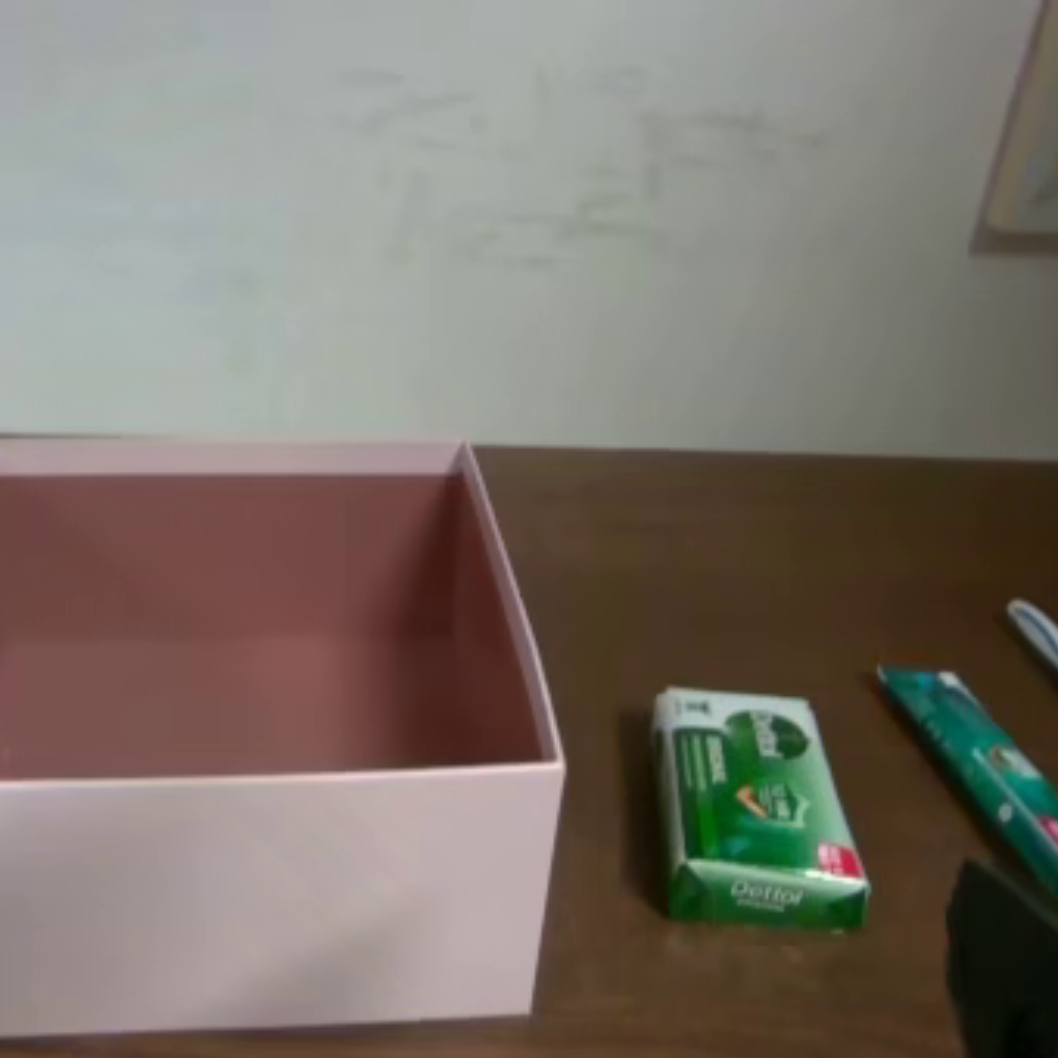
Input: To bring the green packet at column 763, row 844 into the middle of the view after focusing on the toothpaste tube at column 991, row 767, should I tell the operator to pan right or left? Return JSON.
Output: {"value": "left"}
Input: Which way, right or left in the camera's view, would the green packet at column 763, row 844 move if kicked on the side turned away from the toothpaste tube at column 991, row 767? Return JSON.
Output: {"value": "right"}
